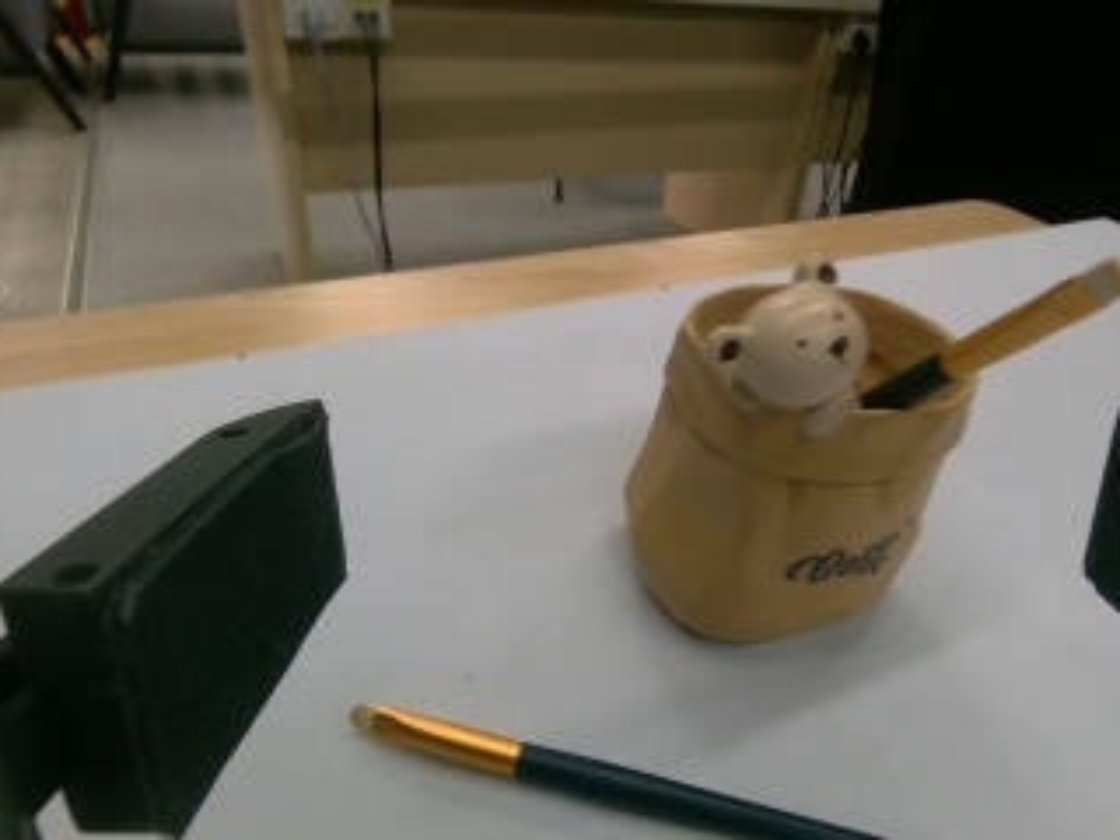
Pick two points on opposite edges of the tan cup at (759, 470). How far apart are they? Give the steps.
Physical size ≈ 7.8 cm
Edge pixels: (654, 424), (916, 539)
Apparent size = √((916 − 654)² + (539 − 424)²) = 286 px
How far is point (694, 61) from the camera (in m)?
1.607
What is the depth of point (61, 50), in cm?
308.1
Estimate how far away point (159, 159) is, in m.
2.482
